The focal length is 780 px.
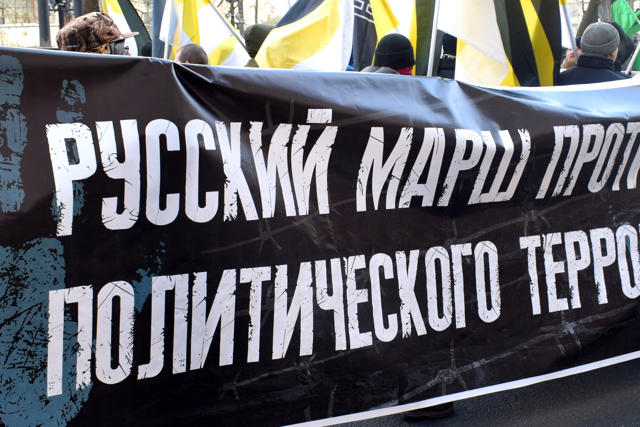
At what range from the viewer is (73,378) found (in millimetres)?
2648

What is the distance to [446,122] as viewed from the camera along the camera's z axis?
3.45 m

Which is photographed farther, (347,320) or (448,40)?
(448,40)

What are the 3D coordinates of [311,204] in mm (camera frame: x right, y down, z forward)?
(-31, -34, 3124)

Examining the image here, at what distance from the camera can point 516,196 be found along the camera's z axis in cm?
366

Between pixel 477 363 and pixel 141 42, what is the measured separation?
374 inches

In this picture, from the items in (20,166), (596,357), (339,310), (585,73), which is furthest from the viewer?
(585,73)

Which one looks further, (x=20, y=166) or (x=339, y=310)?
(x=339, y=310)

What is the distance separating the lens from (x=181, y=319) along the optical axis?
2.83 m

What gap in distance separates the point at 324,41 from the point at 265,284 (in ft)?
8.42

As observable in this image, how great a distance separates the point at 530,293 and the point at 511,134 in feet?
2.50

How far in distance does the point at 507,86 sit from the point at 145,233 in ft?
7.18

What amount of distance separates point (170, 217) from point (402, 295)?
42.5 inches

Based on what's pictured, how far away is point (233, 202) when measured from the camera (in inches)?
116

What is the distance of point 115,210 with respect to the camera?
2722mm

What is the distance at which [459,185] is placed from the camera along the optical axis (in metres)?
3.49

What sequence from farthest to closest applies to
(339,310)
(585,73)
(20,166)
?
1. (585,73)
2. (339,310)
3. (20,166)

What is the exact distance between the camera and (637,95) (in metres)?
4.14

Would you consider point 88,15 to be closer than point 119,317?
No

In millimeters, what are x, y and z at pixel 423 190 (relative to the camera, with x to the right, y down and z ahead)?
(458, -99, 3402)

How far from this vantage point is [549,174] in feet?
12.3

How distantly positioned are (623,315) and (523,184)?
3.06ft

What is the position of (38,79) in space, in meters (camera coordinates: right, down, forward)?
(-0.92, -0.44, 2.64)
